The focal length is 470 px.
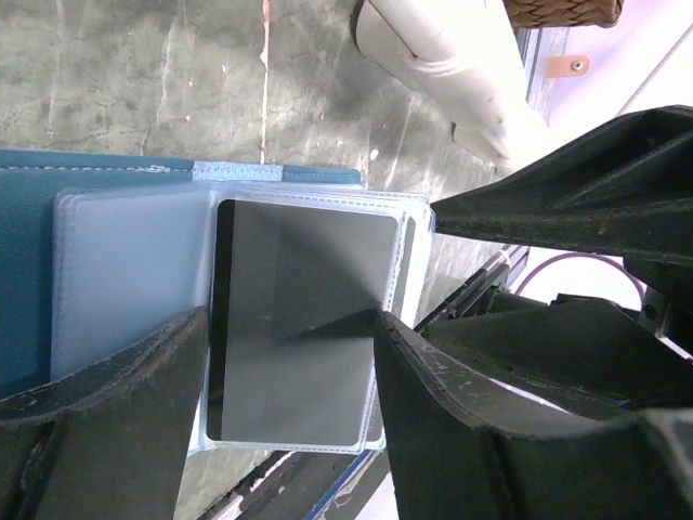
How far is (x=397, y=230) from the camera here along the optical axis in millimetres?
142

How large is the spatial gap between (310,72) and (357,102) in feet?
0.13

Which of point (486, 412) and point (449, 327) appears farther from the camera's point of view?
point (449, 327)

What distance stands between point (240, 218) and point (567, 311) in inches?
4.96

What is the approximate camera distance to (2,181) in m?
0.09

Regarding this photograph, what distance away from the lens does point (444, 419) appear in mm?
73

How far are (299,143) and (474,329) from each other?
95mm

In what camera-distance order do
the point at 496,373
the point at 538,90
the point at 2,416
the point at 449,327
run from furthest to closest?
the point at 538,90, the point at 449,327, the point at 496,373, the point at 2,416

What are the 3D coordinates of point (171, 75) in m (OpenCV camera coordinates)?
(-0.046, -0.049, 0.120)

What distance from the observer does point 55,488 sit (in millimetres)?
57

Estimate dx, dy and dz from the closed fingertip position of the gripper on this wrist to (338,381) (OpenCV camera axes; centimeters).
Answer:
(1.6, 2.2, 0.8)

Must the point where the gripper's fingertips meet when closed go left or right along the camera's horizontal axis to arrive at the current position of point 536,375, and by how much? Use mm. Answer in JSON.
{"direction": "right", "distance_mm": 79}

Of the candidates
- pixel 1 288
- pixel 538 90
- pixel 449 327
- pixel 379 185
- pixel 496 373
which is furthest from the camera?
pixel 538 90

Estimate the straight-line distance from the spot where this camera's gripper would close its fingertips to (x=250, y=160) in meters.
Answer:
0.05

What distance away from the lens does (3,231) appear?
88 mm

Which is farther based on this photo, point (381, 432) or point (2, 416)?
point (381, 432)

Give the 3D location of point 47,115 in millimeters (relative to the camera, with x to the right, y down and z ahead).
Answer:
(-65, -31, 95)

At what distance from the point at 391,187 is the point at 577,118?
54.6 centimetres

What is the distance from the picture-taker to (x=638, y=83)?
642 mm

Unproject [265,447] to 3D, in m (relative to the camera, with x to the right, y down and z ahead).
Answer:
(-0.029, 0.066, 0.163)

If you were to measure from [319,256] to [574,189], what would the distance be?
80 mm

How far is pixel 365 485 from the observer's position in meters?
0.33

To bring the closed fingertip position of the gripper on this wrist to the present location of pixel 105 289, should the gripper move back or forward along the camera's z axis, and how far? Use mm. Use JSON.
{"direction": "back", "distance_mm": 41}

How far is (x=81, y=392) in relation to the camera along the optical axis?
0.08 m

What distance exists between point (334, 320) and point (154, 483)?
70mm

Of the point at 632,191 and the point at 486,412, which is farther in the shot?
the point at 632,191

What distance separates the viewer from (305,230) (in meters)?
0.14
